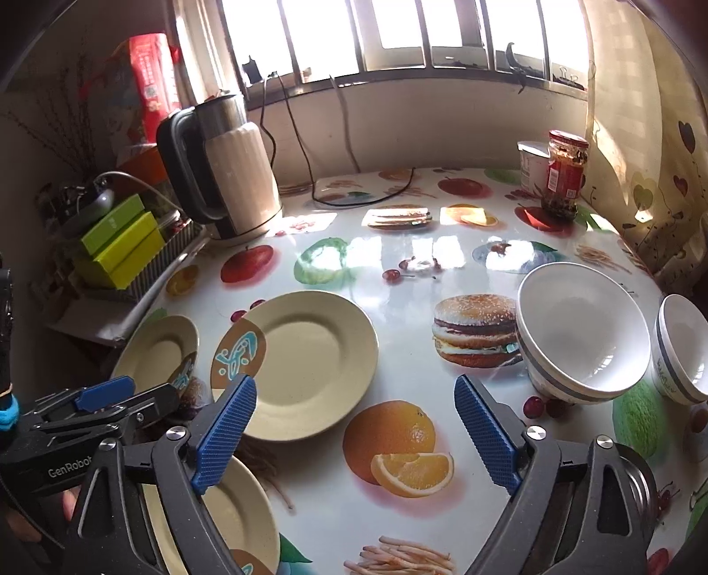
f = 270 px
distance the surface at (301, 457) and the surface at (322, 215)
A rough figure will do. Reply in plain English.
Straight line: 351 mm.
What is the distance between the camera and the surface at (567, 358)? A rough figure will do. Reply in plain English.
Roughly 158 mm from the viewpoint.
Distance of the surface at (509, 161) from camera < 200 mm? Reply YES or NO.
NO
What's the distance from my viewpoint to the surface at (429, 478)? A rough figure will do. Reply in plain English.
I'd estimate 145 mm.
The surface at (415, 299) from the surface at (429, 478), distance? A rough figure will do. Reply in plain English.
roughly 163 mm
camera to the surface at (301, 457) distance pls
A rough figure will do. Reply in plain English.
It's roughly 170 mm from the lens.
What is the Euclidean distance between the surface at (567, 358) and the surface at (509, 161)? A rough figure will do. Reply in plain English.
Roughly 512 mm in a straight line.
